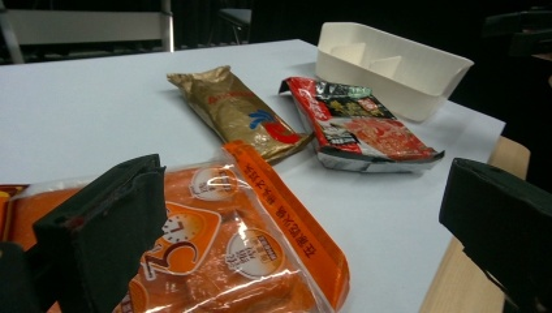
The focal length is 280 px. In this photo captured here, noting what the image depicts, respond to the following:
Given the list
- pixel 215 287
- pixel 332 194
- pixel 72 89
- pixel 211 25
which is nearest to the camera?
pixel 215 287

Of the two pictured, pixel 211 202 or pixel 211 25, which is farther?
pixel 211 25

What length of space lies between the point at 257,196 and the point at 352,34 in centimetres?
47.3

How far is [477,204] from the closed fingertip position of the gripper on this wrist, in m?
0.059

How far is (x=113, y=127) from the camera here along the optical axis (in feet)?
0.951

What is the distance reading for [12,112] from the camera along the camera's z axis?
0.906 feet

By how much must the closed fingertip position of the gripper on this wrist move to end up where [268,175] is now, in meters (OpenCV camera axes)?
(-0.016, 0.008, 0.121)

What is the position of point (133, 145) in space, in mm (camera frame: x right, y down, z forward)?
(-138, -11, 272)

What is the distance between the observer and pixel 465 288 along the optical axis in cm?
21.8

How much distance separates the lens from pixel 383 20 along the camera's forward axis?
1.167 m

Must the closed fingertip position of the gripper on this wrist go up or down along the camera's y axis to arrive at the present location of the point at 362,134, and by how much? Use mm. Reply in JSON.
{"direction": "up", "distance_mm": 30}

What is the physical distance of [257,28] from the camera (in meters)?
1.614

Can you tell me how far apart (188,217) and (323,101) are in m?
0.279

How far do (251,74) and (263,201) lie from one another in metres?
0.316

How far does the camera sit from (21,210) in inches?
6.78

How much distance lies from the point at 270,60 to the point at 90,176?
42.3 cm

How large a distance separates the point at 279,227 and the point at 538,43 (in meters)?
0.334

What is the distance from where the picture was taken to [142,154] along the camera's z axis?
0.865 ft

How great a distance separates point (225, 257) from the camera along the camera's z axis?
165 mm

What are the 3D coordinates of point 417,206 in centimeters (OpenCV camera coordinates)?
(13.9, 4.9, 27.8)

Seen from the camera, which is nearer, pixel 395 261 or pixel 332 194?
pixel 395 261

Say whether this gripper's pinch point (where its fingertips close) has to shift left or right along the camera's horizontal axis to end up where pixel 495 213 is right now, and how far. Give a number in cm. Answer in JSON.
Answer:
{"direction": "right", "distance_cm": 4.5}

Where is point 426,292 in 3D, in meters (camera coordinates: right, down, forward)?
(0.107, 0.097, 0.200)

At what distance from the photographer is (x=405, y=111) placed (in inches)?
17.38

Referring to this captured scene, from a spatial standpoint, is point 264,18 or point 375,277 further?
point 264,18

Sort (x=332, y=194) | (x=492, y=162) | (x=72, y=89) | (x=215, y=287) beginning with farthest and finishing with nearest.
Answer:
(x=492, y=162) > (x=72, y=89) > (x=332, y=194) > (x=215, y=287)

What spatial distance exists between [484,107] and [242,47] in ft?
2.167
